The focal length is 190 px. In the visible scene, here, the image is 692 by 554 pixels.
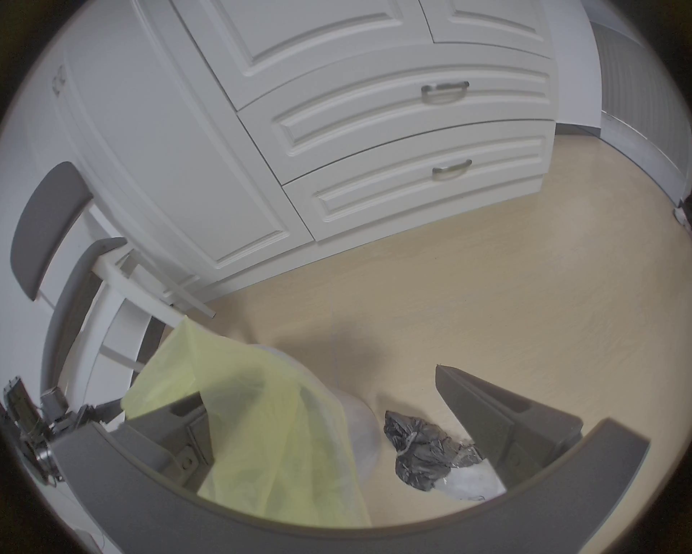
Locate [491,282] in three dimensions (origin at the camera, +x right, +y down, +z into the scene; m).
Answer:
(0.326, 0.011, 0.355)

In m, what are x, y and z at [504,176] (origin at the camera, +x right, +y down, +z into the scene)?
(0.454, -0.288, 0.393)

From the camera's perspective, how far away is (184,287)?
1.940ft

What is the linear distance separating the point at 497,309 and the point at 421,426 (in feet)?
0.908

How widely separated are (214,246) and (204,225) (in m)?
0.076

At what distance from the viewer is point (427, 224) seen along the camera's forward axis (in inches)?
20.57

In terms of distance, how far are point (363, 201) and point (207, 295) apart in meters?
0.708

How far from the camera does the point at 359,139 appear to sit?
0.327 metres

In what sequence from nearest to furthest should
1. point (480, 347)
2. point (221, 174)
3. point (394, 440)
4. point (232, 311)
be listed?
point (394, 440)
point (480, 347)
point (221, 174)
point (232, 311)

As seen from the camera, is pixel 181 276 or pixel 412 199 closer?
pixel 412 199

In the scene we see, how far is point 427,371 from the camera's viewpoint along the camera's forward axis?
30.9 centimetres

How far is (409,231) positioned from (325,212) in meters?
0.253

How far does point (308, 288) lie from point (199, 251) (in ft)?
1.220

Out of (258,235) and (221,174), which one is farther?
(258,235)

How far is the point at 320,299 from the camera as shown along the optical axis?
500mm

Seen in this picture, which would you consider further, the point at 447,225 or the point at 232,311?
the point at 232,311

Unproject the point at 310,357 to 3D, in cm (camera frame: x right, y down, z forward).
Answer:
(-8.3, 18.5, 40.9)

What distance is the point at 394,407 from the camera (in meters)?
0.291

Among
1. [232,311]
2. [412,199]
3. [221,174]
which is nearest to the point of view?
[221,174]

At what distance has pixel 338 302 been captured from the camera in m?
0.474

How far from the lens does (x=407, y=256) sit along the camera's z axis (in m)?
0.483

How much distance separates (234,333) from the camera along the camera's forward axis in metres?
0.541

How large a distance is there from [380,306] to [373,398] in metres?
0.199
